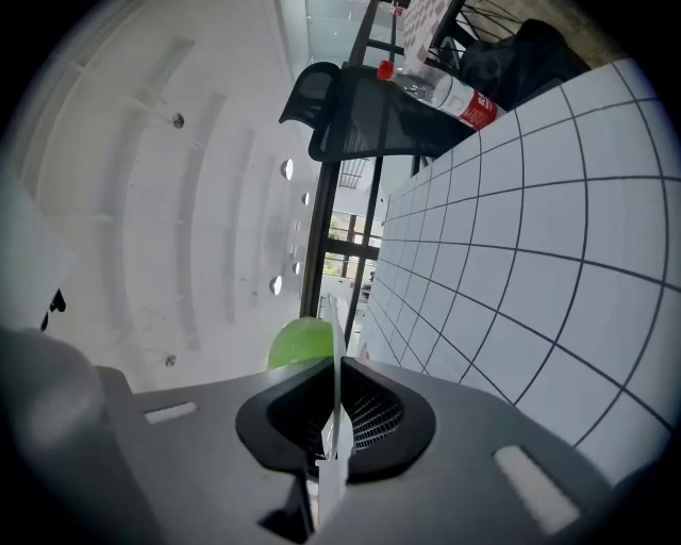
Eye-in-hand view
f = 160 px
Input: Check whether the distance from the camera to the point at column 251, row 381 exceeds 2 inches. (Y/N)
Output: Y
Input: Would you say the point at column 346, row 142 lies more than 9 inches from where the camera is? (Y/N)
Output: Y
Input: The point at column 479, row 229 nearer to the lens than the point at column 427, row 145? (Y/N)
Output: Y
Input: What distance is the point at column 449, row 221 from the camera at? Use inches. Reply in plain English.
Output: Close to 9.1 inches.
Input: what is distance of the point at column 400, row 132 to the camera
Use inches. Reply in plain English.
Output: About 15.3 inches from the camera.
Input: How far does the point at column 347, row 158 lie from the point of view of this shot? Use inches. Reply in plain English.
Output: Depth: 17.0 inches.
